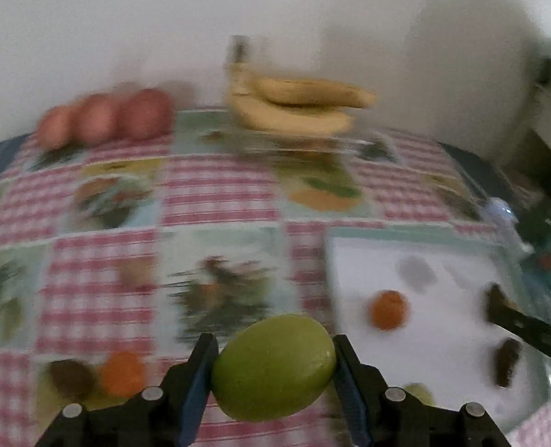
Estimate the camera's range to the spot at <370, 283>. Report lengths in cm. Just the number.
26.1

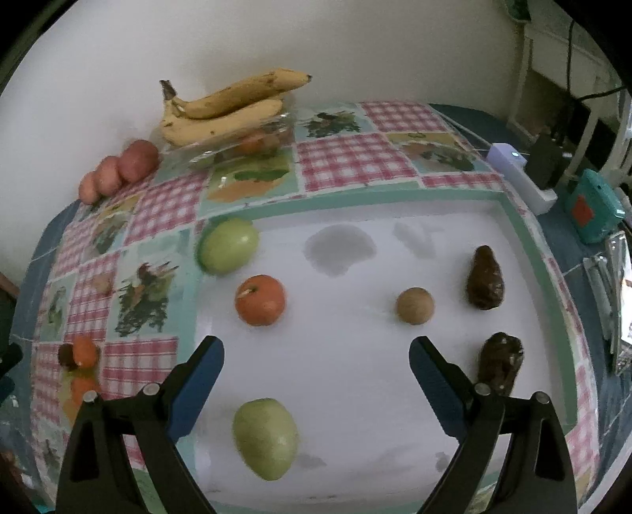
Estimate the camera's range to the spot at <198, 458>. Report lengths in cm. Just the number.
12.0

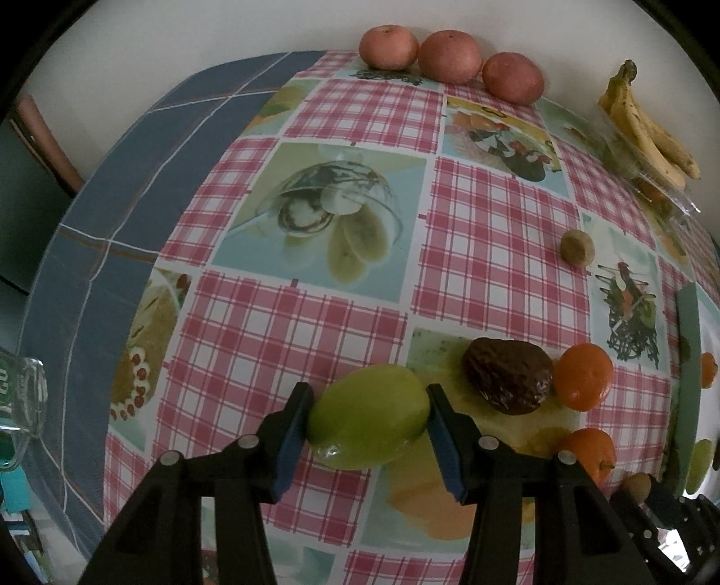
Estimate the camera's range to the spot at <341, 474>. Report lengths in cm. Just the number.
11.5

